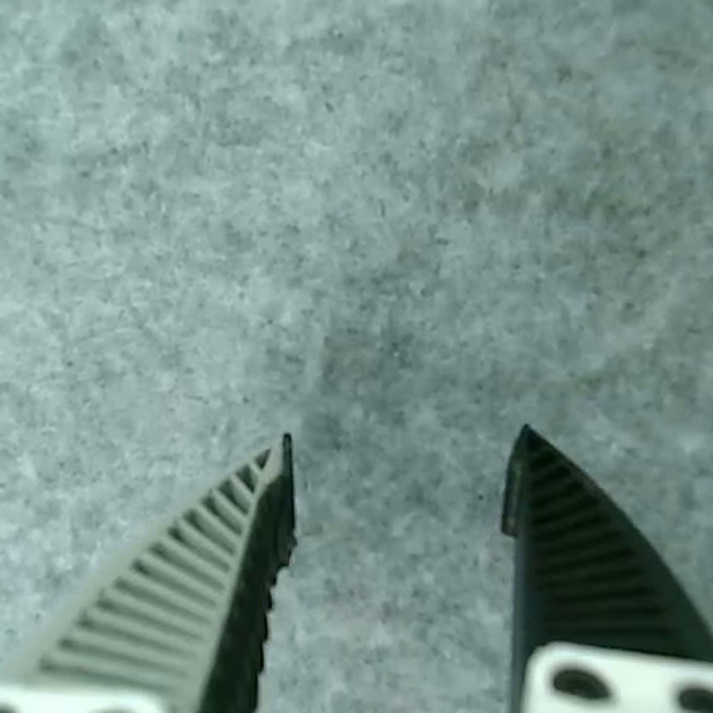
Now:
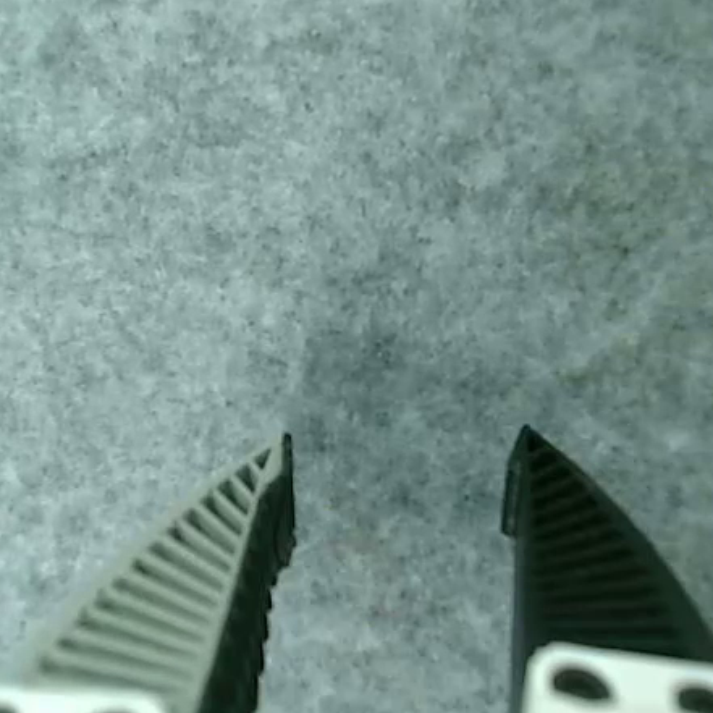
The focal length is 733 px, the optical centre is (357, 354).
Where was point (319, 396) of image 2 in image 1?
[336, 395]
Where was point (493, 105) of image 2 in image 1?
[513, 108]
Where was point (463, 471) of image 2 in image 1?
[477, 470]
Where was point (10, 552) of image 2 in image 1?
[26, 545]
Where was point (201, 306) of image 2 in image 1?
[220, 304]
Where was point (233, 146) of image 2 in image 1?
[254, 145]
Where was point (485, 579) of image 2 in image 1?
[497, 578]
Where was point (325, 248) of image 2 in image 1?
[344, 247]
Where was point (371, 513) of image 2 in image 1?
[385, 511]
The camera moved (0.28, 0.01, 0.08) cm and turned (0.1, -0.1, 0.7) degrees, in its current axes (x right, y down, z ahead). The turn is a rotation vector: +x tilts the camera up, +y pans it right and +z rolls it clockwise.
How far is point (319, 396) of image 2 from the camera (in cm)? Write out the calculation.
Match in image 1: (336, 395)
Lens distortion: small
Corrected for the turn = (336, 395) rotated by (-0.1, 0.1, -0.7) degrees = (338, 397)
Disparity in x = 338 - 319 = 19 px
Pixels from centre = 338 - 357 = -19 px
Depth = (focal length × move right - pixels from centre × move ahead) / disparity = (733 × 0.28 - (-19) × 0.08) / 19 = (205.24 - (-1.52)) / 19 = 206.76 / 19 = 10.9 cm
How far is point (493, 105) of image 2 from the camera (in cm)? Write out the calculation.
Match in image 1: (513, 108)
Lens distortion: small
Corrected for the turn = (513, 108) rotated by (-0.1, 0.1, -0.7) degrees = (511, 107)
Disparity in x = 511 - 493 = 18 px
Pixels from centre = 511 - 357 = 154 px
Depth = (focal length × move right - pixels from centre × move ahead) / disparity = (733 × 0.28 - 154 × 0.08) / 18 = (205.24 - 12.32) / 18 = 192.92 / 18 = 10.7 cm
